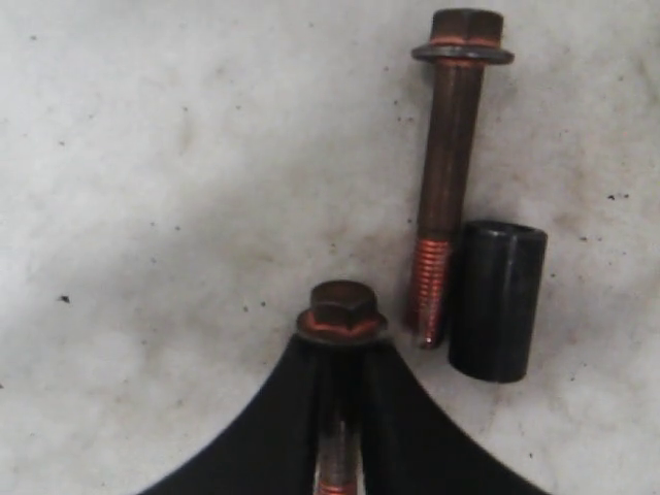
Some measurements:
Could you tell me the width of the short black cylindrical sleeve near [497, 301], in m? about 0.018 meters
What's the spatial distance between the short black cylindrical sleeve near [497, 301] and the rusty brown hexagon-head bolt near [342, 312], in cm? about 3.4 centimeters
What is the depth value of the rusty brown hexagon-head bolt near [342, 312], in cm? about 11.0 centimeters
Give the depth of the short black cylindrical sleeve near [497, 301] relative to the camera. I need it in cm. about 11.1 centimeters
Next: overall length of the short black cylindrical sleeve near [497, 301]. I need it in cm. about 3.6 centimeters
